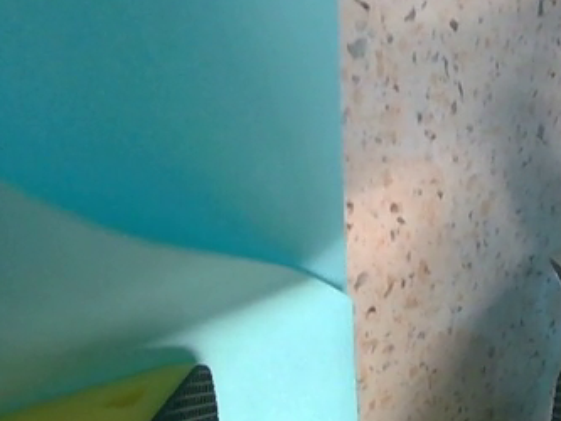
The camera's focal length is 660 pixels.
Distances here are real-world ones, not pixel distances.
Pixel (165, 86) lies at a distance from pixel (186, 108) of about 0.4 cm.
The camera sees pixel (186, 108) at a depth of 9.0 cm.
Pixel (29, 42) is at a depth of 7.5 cm.
Seen from the camera, pixel (514, 354) lies further off than pixel (100, 160) by about 9.4 cm.
The distance from the camera to pixel (213, 218) is 9.7 cm.
The distance from the camera to pixel (165, 86) is 8.7 cm.
